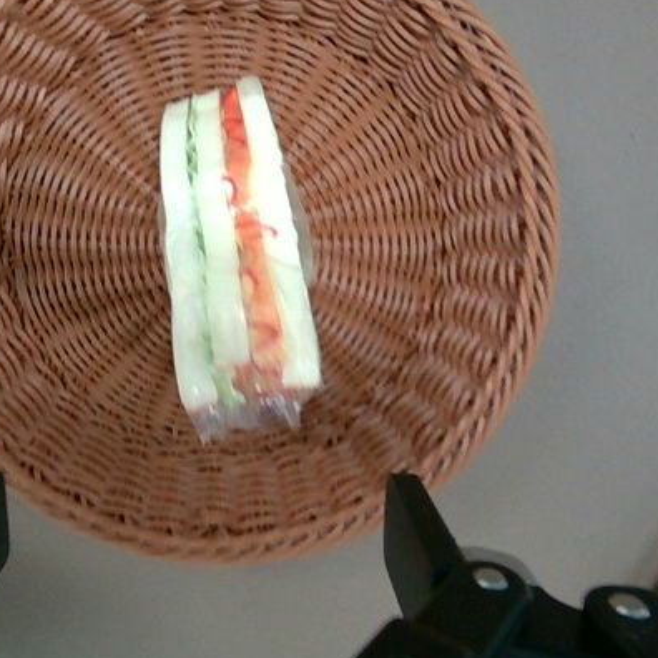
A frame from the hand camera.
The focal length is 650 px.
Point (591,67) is 0.000 metres above the tabletop.
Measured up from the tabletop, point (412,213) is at 0.017 metres.
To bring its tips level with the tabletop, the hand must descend 0.179 metres.
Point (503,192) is 0.050 metres above the tabletop.
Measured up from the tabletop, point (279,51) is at 0.016 metres.
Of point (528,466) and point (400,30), point (528,466) is lower.
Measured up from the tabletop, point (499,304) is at 0.049 metres.
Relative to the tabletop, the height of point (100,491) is 0.044 metres.
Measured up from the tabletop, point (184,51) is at 0.016 metres.
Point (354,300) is 0.018 metres above the tabletop.
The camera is 0.331 metres above the tabletop.
